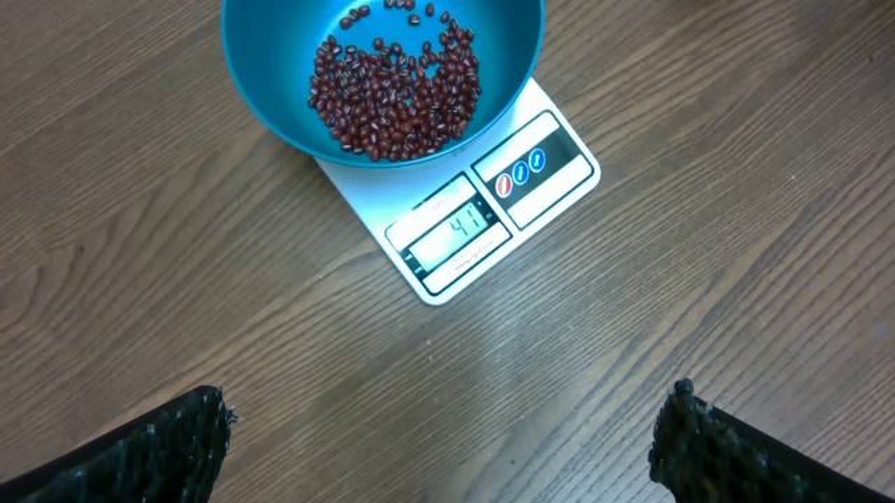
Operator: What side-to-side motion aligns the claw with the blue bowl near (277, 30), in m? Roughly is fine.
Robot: left by 0.10 metres
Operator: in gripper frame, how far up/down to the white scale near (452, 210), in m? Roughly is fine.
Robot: down by 0.04 metres
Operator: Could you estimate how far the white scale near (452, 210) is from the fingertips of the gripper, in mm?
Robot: 217 millimetres
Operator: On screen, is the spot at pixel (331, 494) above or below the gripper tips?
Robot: below
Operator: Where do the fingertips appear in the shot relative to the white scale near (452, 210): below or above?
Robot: below
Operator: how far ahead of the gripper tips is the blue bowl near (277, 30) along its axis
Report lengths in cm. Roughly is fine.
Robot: 23 centimetres
